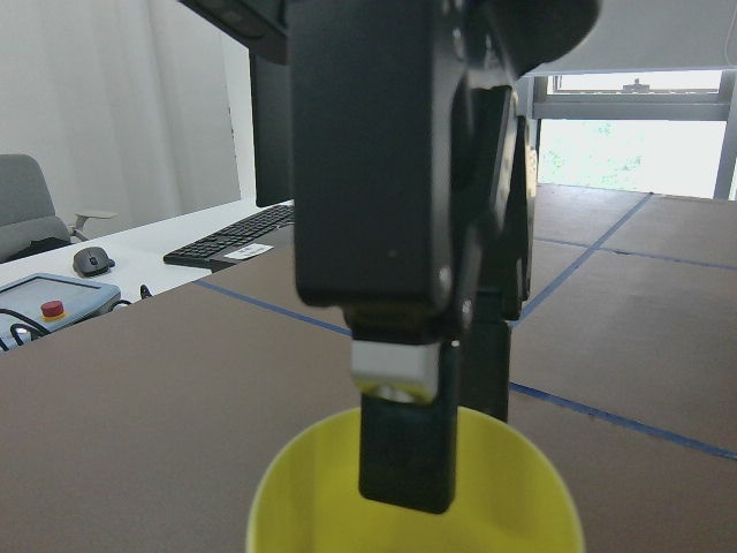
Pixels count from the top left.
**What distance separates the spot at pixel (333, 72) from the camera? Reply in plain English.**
From where the picture was taken, the spot at pixel (333, 72) is about 98 mm away.

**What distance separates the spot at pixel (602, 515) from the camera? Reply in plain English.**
From where the picture was taken, the spot at pixel (602, 515) is about 324 mm away.

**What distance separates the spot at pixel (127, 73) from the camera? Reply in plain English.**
From where the picture was taken, the spot at pixel (127, 73) is about 2187 mm away.

